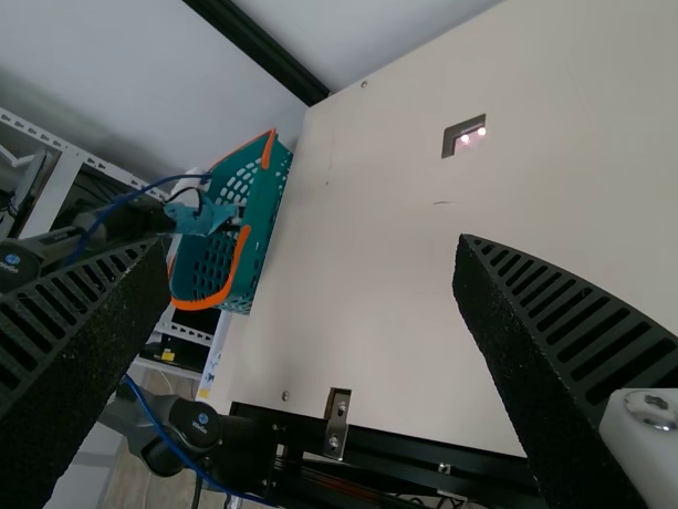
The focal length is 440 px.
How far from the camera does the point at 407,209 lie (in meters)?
0.597

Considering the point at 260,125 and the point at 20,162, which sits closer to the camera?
the point at 260,125

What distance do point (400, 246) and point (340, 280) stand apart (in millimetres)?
110

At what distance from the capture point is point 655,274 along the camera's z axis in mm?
361

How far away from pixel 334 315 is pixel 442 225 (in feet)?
0.648

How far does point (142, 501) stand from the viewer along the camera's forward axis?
2251mm

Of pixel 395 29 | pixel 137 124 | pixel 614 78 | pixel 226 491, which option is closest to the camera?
pixel 614 78

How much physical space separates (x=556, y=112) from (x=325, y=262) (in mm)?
370

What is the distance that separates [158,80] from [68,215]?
1.830ft

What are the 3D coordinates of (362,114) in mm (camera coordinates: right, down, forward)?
(41, -247, 768)

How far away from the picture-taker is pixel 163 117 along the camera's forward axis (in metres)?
1.124

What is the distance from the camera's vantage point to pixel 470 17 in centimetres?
70.4

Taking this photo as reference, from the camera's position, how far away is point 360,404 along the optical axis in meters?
0.523

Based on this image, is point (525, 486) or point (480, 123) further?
point (480, 123)

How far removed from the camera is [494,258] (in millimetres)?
104

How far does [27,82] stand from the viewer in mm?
1095

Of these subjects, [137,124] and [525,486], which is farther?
[137,124]

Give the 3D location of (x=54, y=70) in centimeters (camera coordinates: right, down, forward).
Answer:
(-68.1, -44.1, 102.6)

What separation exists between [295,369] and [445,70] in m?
0.499

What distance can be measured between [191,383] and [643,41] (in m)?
2.402

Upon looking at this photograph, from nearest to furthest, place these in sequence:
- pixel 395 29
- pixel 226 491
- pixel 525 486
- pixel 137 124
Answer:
pixel 525 486 → pixel 226 491 → pixel 395 29 → pixel 137 124

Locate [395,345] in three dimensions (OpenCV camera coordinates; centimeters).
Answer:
(6.7, 10.9, 52.0)

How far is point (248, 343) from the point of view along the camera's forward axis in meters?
0.739
